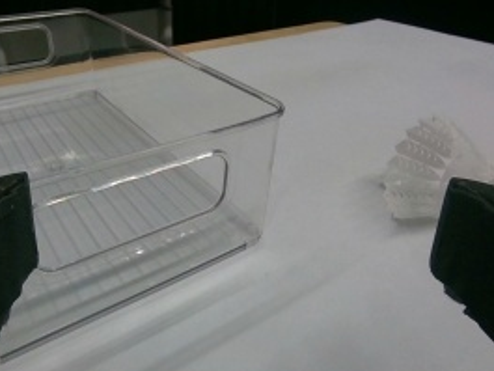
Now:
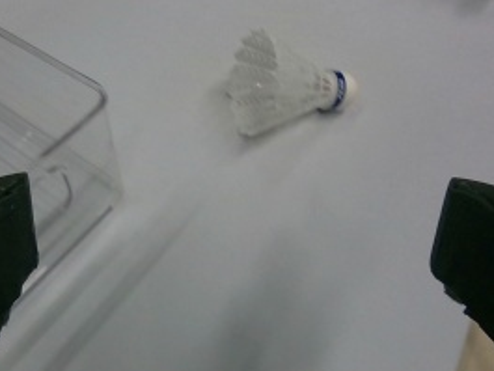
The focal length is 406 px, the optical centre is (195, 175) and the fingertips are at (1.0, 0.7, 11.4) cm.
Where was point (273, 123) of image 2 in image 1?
[430, 214]
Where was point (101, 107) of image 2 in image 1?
[277, 114]
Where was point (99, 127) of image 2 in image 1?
[269, 133]
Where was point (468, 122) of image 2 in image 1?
out of view
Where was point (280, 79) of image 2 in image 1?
[446, 175]
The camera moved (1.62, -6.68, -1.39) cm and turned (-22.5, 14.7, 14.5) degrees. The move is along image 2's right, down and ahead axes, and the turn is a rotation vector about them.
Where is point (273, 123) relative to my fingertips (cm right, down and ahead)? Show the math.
In image 1: (430, 214)
Lens distortion: small
Without the rotation = (430, 214) rotated by (22.5, -14.7, -14.5) degrees = (299, 10)
Disparity in y = 10 - 123 = -113 px
Pixels from centre = 10 - 175 = -165 px
Depth = (focal length * move down - pixels from centre * move ahead) / disparity = (406 * (-6.68) - (-165) * (-1.39)) / (-113) = (-2712.08 - 229.35) / (-113) = -2941.43 / (-113) = 26.0 cm
Right of the camera = (x - centre x) * depth / focal length = (273 - 195) * 26.0 / 406 = 5.0 cm
Down from the camera = (y - centre y) * depth / focal length = (123 - 175) * 26.0 / 406 = -3.3 cm
From the fingertips = (right, down, depth) - fingertips = (5.0, -3.3, 26.0) - (1.0, 0.7, 11.4) = (4.0, -4.0, 14.6) cm
Would the fingertips close on that exact spot? no
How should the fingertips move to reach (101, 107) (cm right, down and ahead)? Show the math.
In image 1: (277, 114)
Lens distortion: small
Without the rotation = (277, 114) rotated by (22.5, -14.7, -14.5) degrees = (133, -75)
Disparity in y = -75 - 107 = -182 px
Pixels from centre = -75 - 175 = -250 px
Depth = (focal length * move down - pixels from centre * move ahead) / disparity = (406 * (-6.68) - (-250) * (-1.39)) / (-182) = (-2712.08 - 347.5) / (-182) = -3059.58 / (-182) = 16.8 cm
Right of the camera = (x - centre x) * depth / focal length = (101 - 195) * 16.8 / 406 = -3.9 cm
Down from the camera = (y - centre y) * depth / focal length = (107 - 175) * 16.8 / 406 = -2.8 cm
From the fingertips = (right, down, depth) - fingertips = (-3.9, -2.8, 16.8) - (1.0, 0.7, 11.4) = (-4.9, -3.5, 5.4) cm
Would the fingertips close on that exact spot? no
